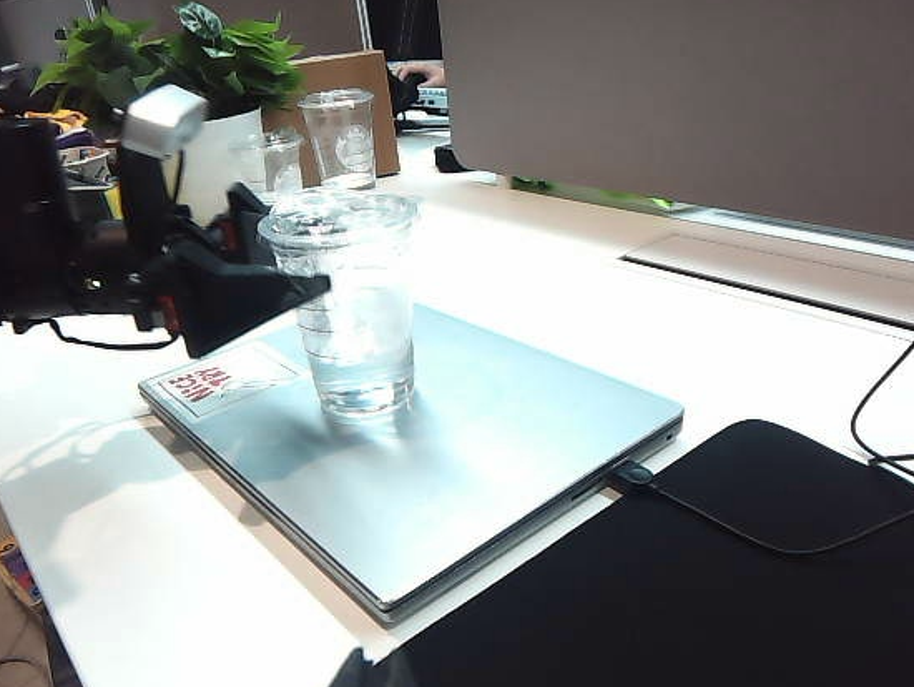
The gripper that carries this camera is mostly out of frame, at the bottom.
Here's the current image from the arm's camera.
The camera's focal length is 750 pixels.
### Give the horizontal offset in the image from the fingertips to the cup at 349,238. Answer in a sentence.
The lateral move that lines the hand up with the cup at 349,238 is 5.2 cm left.

### How far away from the fingertips is the laptop at 401,504? Answer in a sentence.
The Euclidean distance from the gripper fingertips to the laptop at 401,504 is 29.6 cm.

### If the hand keeps moving straight where it points, how far until the fingertips are level with the cup at 349,238? Answer in a sentence.
Ignoring sideways offset, the cup at 349,238 is ahead of the fingertips along the gripper's axis by 32.8 cm.

